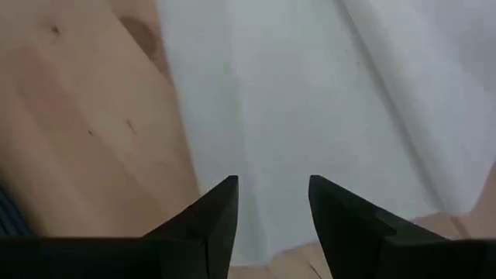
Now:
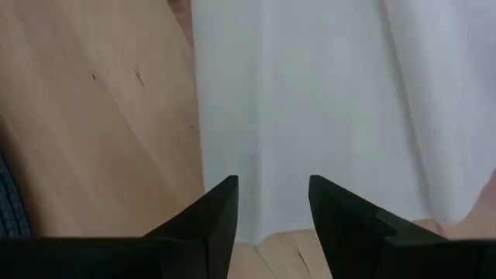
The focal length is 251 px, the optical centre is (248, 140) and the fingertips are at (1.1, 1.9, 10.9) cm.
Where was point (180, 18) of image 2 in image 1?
[158, 63]
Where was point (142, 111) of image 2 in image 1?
[138, 156]
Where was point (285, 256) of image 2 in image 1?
[297, 271]
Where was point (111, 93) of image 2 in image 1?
[107, 144]
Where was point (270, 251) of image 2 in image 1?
[281, 268]
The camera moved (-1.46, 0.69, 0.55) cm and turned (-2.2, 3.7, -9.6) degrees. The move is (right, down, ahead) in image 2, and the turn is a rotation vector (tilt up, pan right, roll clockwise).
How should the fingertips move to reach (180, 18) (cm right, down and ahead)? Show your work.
Match in image 1: (158, 63)
Lens distortion: small
With the camera's turn undone = (158, 63) rotated by (2.2, -3.7, 9.6) degrees = (154, 34)
Disparity in x = 154 - 180 = -26 px
Pixels from centre = 154 - 248 = -94 px
Depth = (focal length × move right - pixels from centre × move ahead) / disparity = (251 × (-1.46) - (-94) × 0.55) / (-26) = (-366.46 - (-51.7)) / (-26) = -314.76 / (-26) = 12.1 cm
Right of the camera = (x - centre x) × depth / focal length = (180 - 248) × 12.1 / 251 = -3.3 cm
Down from the camera = (y - centre y) × depth / focal length = (18 - 140) × 12.1 / 251 = -5.9 cm
Offset = (right, down, depth) - fingertips = (-3.3, -5.9, 12.1) - (1.1, 1.9, 10.9) = (-4.4, -7.8, 1.2) cm
If I closed now, would that point be between the fingertips? no
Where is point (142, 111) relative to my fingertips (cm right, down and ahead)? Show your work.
Match in image 1: (138, 156)
Lens distortion: small
With the camera's turn undone = (138, 156) rotated by (2.2, -3.7, 9.6) degrees = (118, 126)
Disparity in x = 118 - 142 = -24 px
Pixels from centre = 118 - 248 = -130 px
Depth = (focal length × move right - pixels from centre × move ahead) / disparity = (251 × (-1.46) - (-130) × 0.55) / (-24) = (-366.46 - (-71.5)) / (-24) = -294.96 / (-24) = 12.3 cm
Right of the camera = (x - centre x) × depth / focal length = (142 - 248) × 12.3 / 251 = -5.2 cm
Down from the camera = (y - centre y) × depth / focal length = (111 - 140) × 12.3 / 251 = -1.4 cm
Offset = (right, down, depth) - fingertips = (-5.2, -1.4, 12.3) - (1.1, 1.9, 10.9) = (-6.3, -3.3, 1.4) cm
If I closed now, would that point be between the fingertips? no
